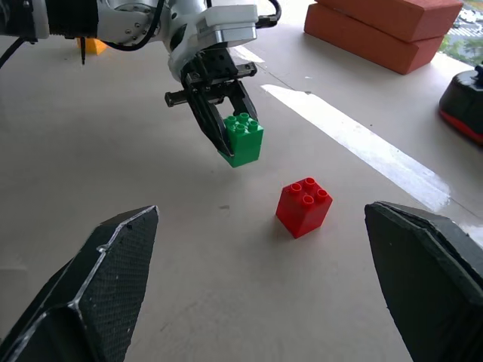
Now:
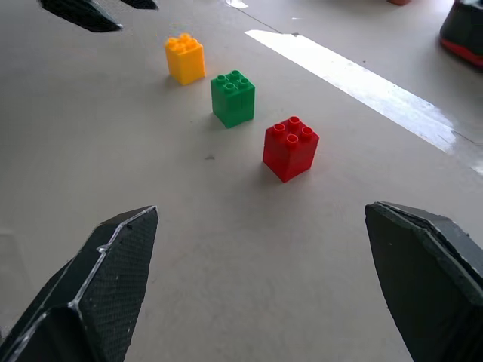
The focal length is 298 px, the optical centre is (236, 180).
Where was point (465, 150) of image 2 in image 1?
[464, 220]
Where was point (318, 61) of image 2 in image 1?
[329, 120]
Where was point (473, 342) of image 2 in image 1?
on the gripper
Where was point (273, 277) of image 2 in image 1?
[282, 334]
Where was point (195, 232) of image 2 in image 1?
[207, 282]
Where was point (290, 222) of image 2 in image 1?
[300, 278]
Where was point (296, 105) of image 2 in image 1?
[310, 163]
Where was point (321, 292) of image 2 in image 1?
[329, 354]
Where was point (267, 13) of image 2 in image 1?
[282, 70]
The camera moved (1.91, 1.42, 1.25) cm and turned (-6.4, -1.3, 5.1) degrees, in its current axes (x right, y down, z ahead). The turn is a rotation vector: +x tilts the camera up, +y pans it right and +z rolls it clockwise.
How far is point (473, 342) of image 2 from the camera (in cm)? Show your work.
Same point in image 1: it moves with the camera, so can't triangulate
Depth ≈ 5.6 cm
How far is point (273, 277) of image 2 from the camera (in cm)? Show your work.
Same point in image 1: (282, 334)
Lens distortion: small
With the camera's turn undone = (282, 334) rotated by (6.4, 1.3, -5.1) degrees = (298, 290)
Parallax in x = 298 - 273 = 25 px
Pixels from centre = 298 - 236 = 62 px
Depth = (focal length * move right - pixels from centre * move ahead) / parallax = (298 * 1.91 - 62 * 1.25) / 25 = (569.18 - 77.5) / 25 = 491.68 / 25 = 19.7 cm
